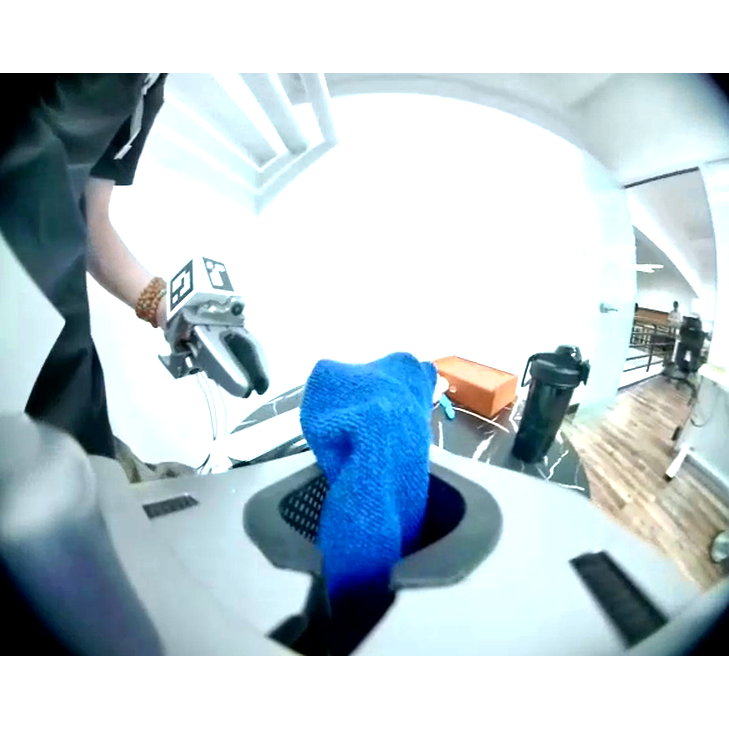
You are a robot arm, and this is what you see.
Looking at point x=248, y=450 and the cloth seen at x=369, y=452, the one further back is point x=248, y=450.
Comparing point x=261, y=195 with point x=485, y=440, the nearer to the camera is point x=485, y=440.
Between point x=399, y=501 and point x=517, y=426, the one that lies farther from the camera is point x=517, y=426.
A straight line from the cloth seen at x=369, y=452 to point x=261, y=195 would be 1.446 m long.
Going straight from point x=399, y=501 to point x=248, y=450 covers 0.276 m.
